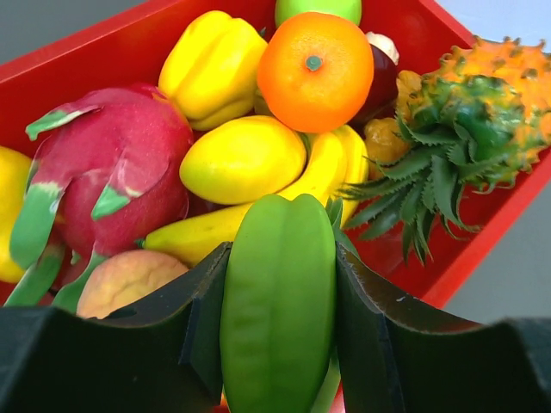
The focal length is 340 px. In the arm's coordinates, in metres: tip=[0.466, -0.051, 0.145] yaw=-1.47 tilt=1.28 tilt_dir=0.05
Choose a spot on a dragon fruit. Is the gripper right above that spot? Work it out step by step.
Dragon fruit: at (113, 172)
Going straight down, the gripper lands at: (282, 250)
Error right in the picture ≈ -0.089 m
Error up in the picture ≈ 0.047 m
Picture right, in the arm's axes = (cos(yaw), sin(yaw)) = (cos(-1.47), sin(-1.47)) = (0.101, -0.995)
Picture up, in the arm's axes = (-sin(yaw), cos(yaw)) = (0.995, 0.101)
Move = error right × picture right + error up × picture up = -0.089 × (0.101, -0.995) + 0.047 × (0.995, 0.101) = (0.038, 0.093) m
New position = tip + move = (0.466, -0.051) + (0.038, 0.093) = (0.504, 0.042) m
Distance to move = √(0.038² + 0.093²) = 0.100 m
Lined up (within 0.02 m)? 0.100 ≥ 0.02, so no
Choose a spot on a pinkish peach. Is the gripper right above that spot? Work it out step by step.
Pinkish peach: at (125, 279)
Going straight down, the gripper lands at: (282, 250)
Error right in the picture ≈ -0.073 m
Error up in the picture ≈ -0.010 m
Picture right, in the arm's axes = (cos(yaw), sin(yaw)) = (cos(-1.47), sin(-1.47)) = (0.101, -0.995)
Picture up, in the arm's axes = (-sin(yaw), cos(yaw)) = (0.995, 0.101)
Move = error right × picture right + error up × picture up = -0.073 × (0.101, -0.995) + (-0.010) × (0.995, 0.101) = (-0.017, 0.072) m
New position = tip + move = (0.466, -0.051) + (-0.017, 0.072) = (0.449, 0.021) m
Distance to move = √((-0.017)² + 0.072²) = 0.074 m
Lined up (within 0.02 m)? 0.074 ≥ 0.02, so no
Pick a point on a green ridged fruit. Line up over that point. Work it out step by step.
Green ridged fruit: at (280, 301)
Going straight down, the gripper lands at: (282, 250)
Error right in the picture ≈ -0.006 m
Error up in the picture ≈ -0.028 m
Picture right, in the arm's axes = (cos(yaw), sin(yaw)) = (cos(-1.47), sin(-1.47)) = (0.101, -0.995)
Picture up, in the arm's axes = (-sin(yaw), cos(yaw)) = (0.995, 0.101)
Move = error right × picture right + error up × picture up = -0.006 × (0.101, -0.995) + (-0.028) × (0.995, 0.101) = (-0.028, 0.003) m
New position = tip + move = (0.466, -0.051) + (-0.028, 0.003) = (0.438, -0.048) m
Distance to move = √((-0.028)² + 0.003²) = 0.028 m
Lined up before moving (within 0.02 m)? 0.028 ≥ 0.02, so no
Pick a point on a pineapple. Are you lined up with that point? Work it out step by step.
Pineapple: at (465, 113)
Going straight down, the gripper lands at: (282, 250)
Error right in the picture ≈ 0.119 m
Error up in the picture ≈ 0.097 m
Picture right, in the arm's axes = (cos(yaw), sin(yaw)) = (cos(-1.47), sin(-1.47)) = (0.101, -0.995)
Picture up, in the arm's axes = (-sin(yaw), cos(yaw)) = (0.995, 0.101)
Move = error right × picture right + error up × picture up = 0.119 × (0.101, -0.995) + 0.097 × (0.995, 0.101) = (0.109, -0.109) m
New position = tip + move = (0.466, -0.051) + (0.109, -0.109) = (0.575, -0.160) m
Distance to move = √(0.109² + (-0.109)²) = 0.154 m
Lined up (within 0.02 m)? 0.154 ≥ 0.02, so no
